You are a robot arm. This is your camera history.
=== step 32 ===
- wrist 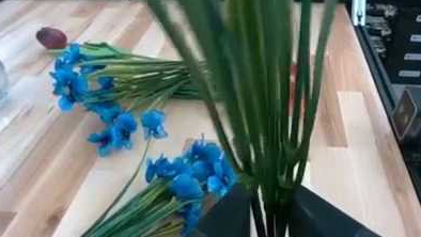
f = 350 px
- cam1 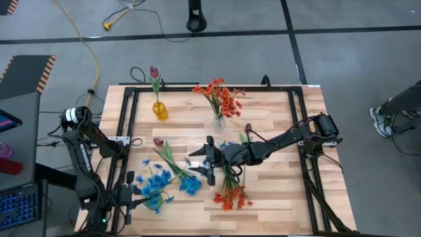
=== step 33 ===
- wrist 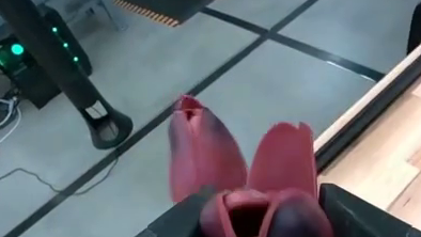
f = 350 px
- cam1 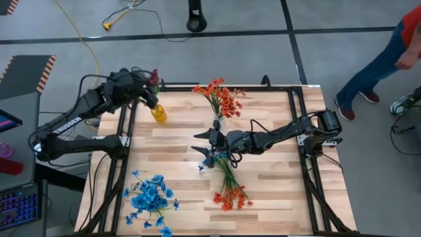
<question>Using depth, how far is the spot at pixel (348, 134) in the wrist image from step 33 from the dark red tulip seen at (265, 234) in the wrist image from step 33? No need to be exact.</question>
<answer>45 centimetres</answer>
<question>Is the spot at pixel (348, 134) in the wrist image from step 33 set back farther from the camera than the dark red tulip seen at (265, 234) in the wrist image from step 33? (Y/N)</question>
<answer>Y</answer>
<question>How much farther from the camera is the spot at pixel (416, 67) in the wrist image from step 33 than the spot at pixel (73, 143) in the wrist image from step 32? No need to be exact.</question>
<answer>15 centimetres</answer>
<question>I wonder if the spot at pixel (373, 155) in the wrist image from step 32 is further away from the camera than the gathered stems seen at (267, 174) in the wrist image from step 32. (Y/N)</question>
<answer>Y</answer>
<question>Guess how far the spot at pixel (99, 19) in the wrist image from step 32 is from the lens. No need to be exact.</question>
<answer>69 centimetres</answer>
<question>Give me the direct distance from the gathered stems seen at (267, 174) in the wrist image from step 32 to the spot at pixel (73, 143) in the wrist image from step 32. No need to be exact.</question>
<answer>35 centimetres</answer>
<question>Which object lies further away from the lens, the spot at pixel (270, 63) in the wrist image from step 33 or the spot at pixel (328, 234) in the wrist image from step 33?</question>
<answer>the spot at pixel (270, 63) in the wrist image from step 33</answer>
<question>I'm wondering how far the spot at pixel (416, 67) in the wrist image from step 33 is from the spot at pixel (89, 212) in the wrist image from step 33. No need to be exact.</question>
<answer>156 centimetres</answer>
